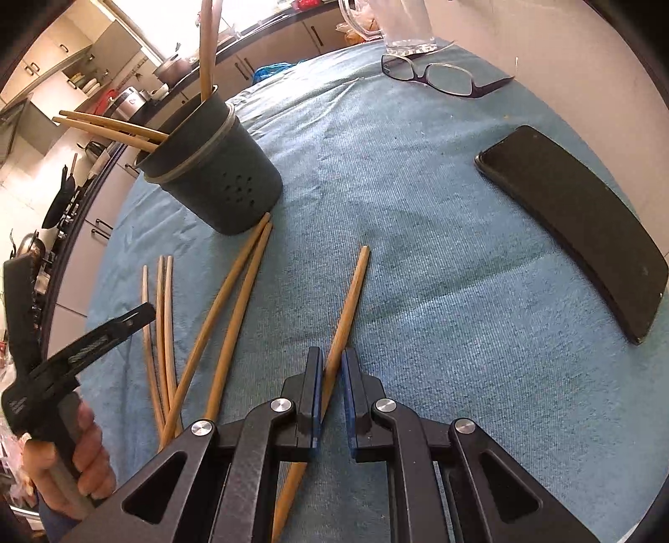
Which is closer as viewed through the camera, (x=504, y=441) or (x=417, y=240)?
(x=504, y=441)

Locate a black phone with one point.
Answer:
(576, 225)

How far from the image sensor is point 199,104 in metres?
0.14

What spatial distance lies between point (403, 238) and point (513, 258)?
0.07 metres

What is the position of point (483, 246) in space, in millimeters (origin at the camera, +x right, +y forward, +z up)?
(84, 121, 23)

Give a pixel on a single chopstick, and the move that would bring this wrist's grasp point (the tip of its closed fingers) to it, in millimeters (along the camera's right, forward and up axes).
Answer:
(349, 301), offset (9, 6, 30)

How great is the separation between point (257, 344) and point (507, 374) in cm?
14.0

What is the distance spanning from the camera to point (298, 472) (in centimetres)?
10.7

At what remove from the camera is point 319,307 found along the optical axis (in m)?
0.14

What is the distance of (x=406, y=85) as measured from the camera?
20.3 cm

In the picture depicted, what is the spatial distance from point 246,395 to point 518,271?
170 millimetres

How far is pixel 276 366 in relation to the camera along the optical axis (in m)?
0.14

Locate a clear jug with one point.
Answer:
[393, 25]

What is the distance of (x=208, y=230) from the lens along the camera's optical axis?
0.22m

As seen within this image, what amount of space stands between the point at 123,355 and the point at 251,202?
222 mm

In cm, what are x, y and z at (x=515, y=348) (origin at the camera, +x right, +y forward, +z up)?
(8.8, 9.7, -2.9)

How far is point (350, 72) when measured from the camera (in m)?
0.25

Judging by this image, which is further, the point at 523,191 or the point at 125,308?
the point at 125,308

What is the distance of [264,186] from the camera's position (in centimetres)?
17.9

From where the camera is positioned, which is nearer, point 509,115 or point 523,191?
point 523,191

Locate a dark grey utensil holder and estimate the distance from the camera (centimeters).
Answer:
(213, 176), 14.3 centimeters
